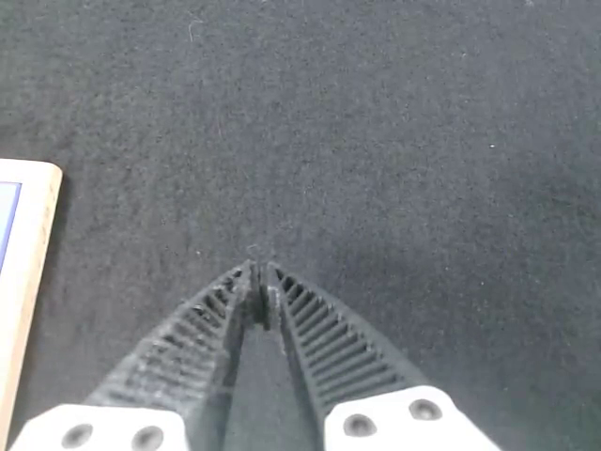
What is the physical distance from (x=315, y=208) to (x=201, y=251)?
50 mm

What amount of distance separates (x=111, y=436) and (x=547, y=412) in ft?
0.510

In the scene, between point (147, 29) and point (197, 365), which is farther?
point (147, 29)

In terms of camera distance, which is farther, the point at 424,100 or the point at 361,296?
the point at 424,100

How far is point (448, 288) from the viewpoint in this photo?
0.557 feet

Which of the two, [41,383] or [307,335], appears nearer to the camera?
[307,335]

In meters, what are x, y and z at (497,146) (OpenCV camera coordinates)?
(0.088, -0.032, 0.186)

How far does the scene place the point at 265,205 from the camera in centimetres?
17.7

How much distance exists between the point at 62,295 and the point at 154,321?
38 mm

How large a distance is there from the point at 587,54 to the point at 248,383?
0.211m

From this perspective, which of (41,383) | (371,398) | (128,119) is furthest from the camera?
(128,119)

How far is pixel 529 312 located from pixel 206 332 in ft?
0.432

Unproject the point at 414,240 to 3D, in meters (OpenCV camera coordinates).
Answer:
(0.049, 0.009, 0.175)

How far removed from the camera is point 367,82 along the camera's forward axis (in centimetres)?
19.3

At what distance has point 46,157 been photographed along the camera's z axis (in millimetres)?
181

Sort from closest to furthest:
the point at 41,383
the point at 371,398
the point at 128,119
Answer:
the point at 371,398 < the point at 41,383 < the point at 128,119

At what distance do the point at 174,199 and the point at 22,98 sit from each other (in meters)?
0.084

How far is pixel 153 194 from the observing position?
0.583 ft

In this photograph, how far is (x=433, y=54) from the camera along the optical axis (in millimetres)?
197

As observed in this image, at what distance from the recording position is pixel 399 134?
187 mm

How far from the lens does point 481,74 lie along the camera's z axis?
0.195 m

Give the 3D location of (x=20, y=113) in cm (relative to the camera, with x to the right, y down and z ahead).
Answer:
(-11.9, -4.6, 18.6)

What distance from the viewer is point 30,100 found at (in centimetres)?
18.7
